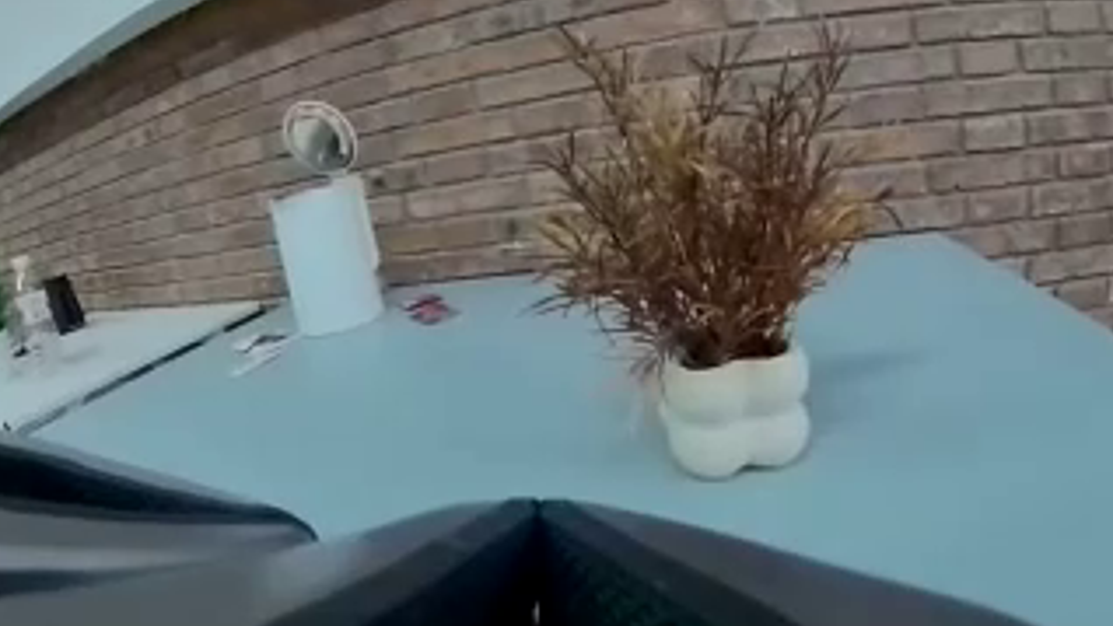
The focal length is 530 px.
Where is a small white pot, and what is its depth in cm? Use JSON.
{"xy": [729, 417], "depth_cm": 29.3}
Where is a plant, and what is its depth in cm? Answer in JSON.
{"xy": [715, 204], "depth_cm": 25.3}
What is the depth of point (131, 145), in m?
1.12
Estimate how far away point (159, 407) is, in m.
0.55
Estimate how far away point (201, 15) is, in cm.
97.9
